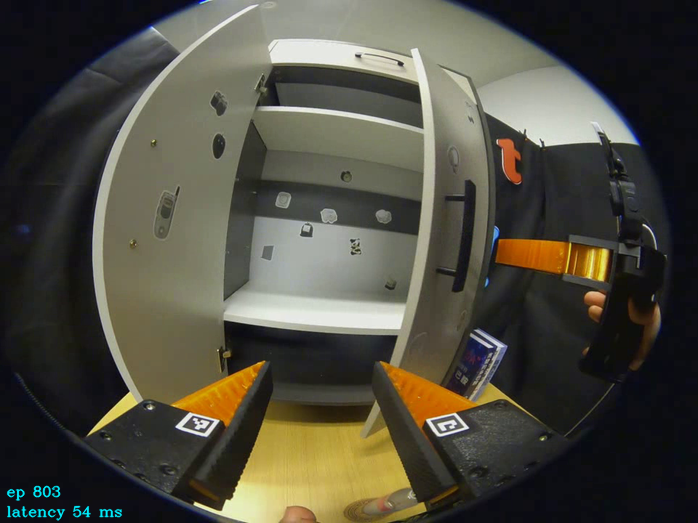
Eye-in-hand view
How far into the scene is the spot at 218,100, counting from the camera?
The camera is 182 mm from the spot at 218,100.

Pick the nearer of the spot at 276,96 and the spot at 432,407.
The spot at 432,407 is the nearer one.

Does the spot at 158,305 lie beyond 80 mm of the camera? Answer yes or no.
Yes.

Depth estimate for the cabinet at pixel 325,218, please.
613 mm.

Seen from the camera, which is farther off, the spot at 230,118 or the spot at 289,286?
I'd go with the spot at 289,286.

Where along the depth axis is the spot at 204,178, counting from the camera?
Roughly 221 mm from the viewpoint.

